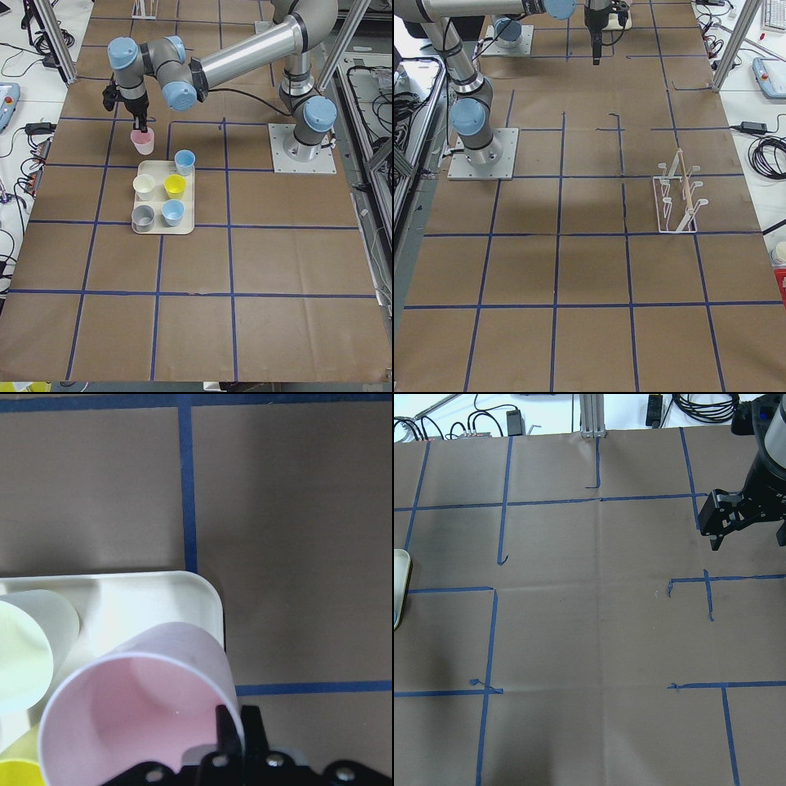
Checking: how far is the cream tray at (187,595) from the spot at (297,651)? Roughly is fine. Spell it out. One hundred eight millimetres.
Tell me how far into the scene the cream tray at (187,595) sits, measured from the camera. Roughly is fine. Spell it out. Three hundred fifteen millimetres.
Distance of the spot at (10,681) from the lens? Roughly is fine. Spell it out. Two hundred seventy-nine millimetres.
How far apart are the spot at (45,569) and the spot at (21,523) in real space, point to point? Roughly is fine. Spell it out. Forty-one millimetres.
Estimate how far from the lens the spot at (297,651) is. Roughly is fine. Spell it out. Three hundred twenty-five millimetres.
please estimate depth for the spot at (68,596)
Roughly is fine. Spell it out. Three hundred eighteen millimetres.
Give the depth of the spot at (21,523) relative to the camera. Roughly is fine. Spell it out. Three hundred ten millimetres.
